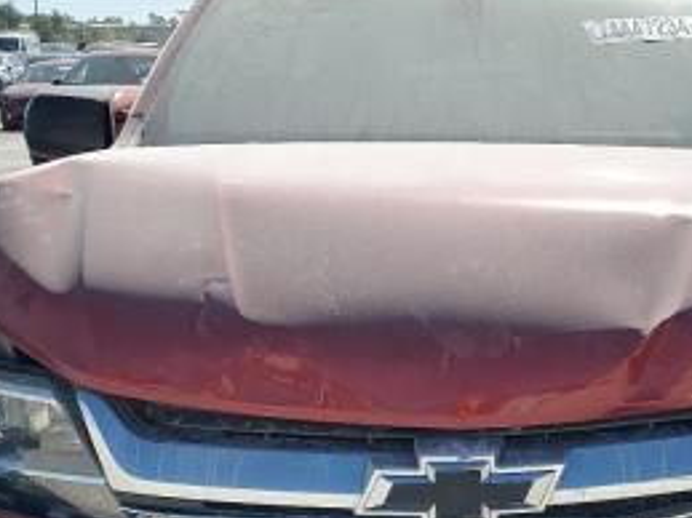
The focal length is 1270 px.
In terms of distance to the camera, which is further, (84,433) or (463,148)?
(463,148)

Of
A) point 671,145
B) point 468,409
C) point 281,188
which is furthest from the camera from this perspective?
point 671,145

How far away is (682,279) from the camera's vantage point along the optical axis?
2.05 meters

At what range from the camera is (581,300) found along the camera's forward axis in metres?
2.01

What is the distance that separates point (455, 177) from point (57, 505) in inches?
39.2

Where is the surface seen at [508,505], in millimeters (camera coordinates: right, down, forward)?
(251, 380, 1923)

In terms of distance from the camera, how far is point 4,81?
124ft

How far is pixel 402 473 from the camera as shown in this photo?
193 centimetres

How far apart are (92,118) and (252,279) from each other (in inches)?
63.7

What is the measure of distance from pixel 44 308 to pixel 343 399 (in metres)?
0.56

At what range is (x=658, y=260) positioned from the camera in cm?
211

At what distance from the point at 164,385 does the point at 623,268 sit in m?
0.77

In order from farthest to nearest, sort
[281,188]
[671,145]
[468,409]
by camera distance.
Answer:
[671,145] > [281,188] > [468,409]

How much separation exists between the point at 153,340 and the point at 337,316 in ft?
0.96

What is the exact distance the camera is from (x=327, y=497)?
1947mm

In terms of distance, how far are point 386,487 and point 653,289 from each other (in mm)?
539

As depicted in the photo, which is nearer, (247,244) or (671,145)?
(247,244)

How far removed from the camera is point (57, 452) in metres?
2.12

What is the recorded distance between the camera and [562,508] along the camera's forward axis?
1.94 meters

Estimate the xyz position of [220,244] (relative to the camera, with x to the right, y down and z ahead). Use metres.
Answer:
(-0.21, -0.02, 2.24)

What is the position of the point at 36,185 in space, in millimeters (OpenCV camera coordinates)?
(-602, -138, 2582)

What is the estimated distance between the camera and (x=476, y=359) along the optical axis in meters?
1.92
